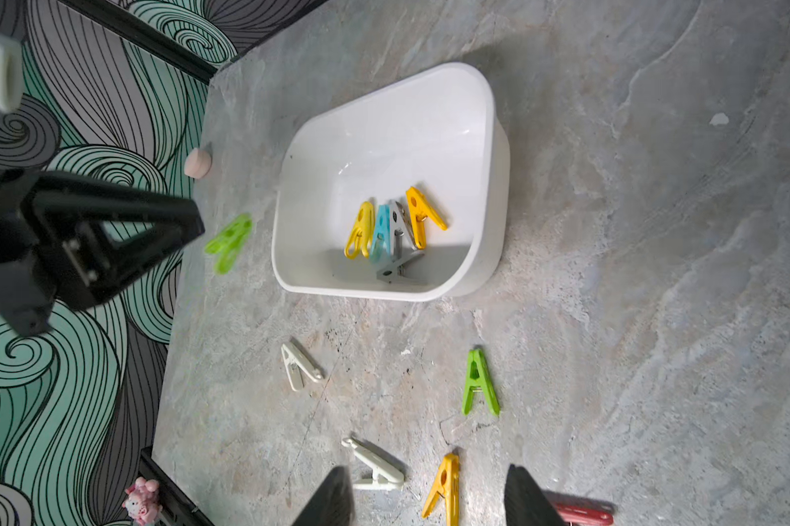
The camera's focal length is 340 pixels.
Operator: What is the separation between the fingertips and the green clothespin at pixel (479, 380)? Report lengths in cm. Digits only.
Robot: 17.6
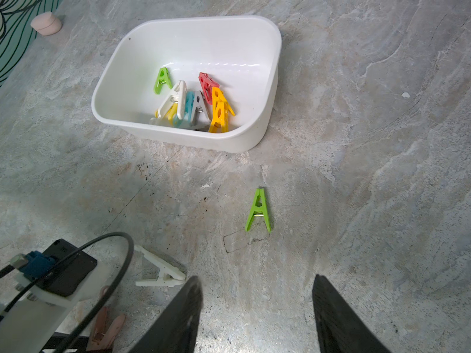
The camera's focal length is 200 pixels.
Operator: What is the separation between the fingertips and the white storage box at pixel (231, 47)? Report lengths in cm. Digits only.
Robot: 31.1
